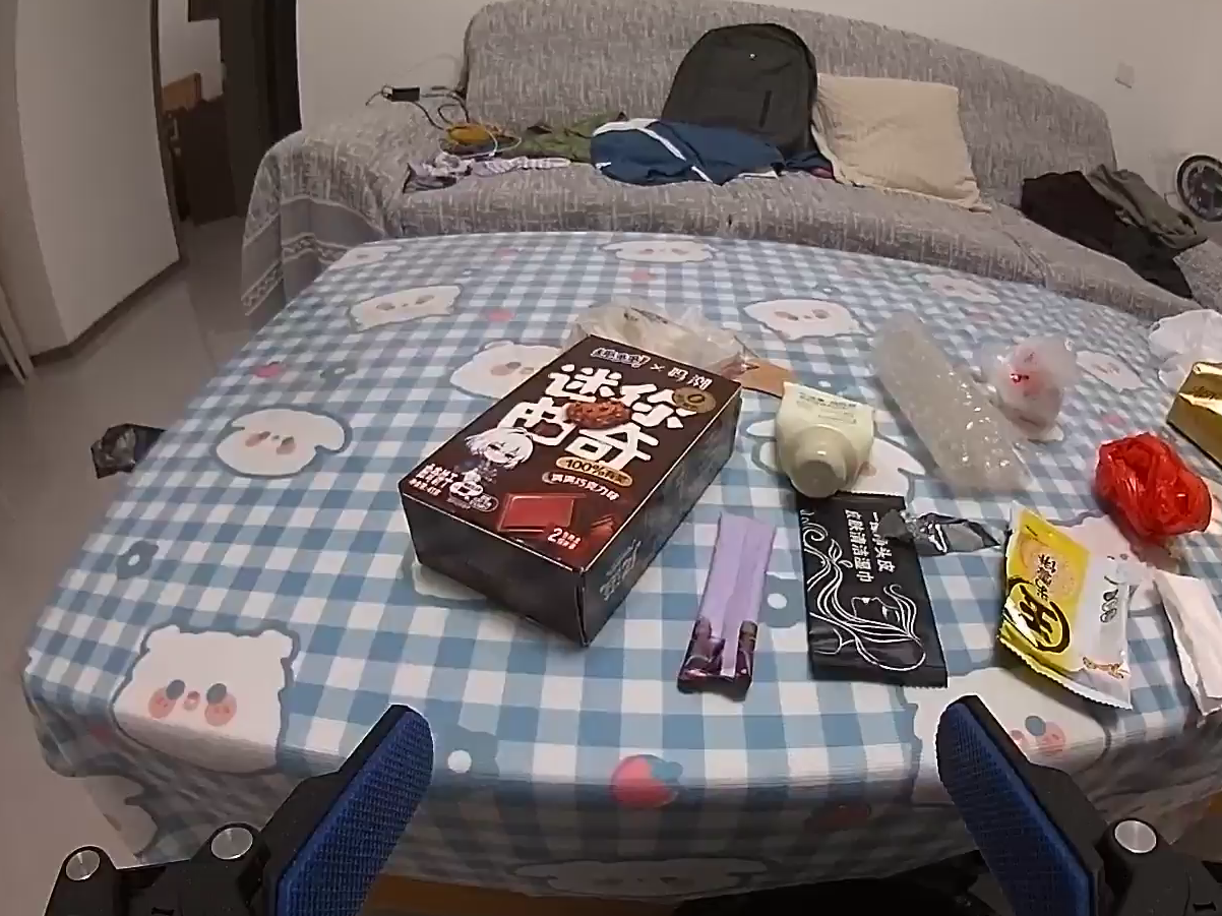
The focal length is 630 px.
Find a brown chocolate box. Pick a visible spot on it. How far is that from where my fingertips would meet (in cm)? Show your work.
Where the fingertips would meet: pixel (682, 705), depth: about 13.1 cm
Brown chocolate box: pixel (549, 504), depth: about 23.1 cm
Ahead = object depth - fingertip depth = 23.1 - 13.1 = 10.0 cm
Right of the fingertips: about -5.0 cm
Down from the fingertips: about -4.9 cm
Straight-line distance = sqrt(ahead^2 + right^2 + down^2) = sqrt(10.0^2 + (-5.0)^2 + (-4.9)^2) = 12.2 cm
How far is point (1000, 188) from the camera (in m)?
1.386
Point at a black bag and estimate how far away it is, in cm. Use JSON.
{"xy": [747, 77], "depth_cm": 121.9}
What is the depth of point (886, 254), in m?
1.032
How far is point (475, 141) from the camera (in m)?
1.177
